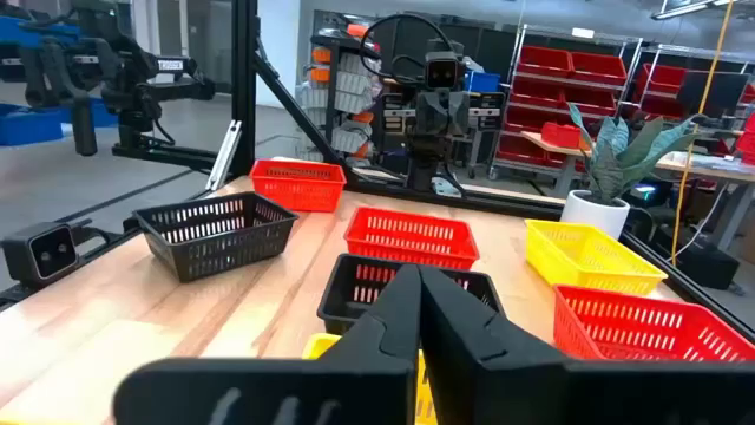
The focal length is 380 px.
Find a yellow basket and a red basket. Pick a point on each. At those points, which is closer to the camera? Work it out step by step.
Yellow basket: pixel (564, 260), depth ≈ 44.6 cm
Red basket: pixel (302, 184), depth ≈ 60.0 cm
Depths: 44.6 < 60.0
Answer: yellow basket
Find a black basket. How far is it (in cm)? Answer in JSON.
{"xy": [205, 248], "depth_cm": 39.4}
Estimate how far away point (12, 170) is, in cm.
291.2
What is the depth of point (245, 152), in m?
0.75
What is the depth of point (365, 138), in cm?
296.5
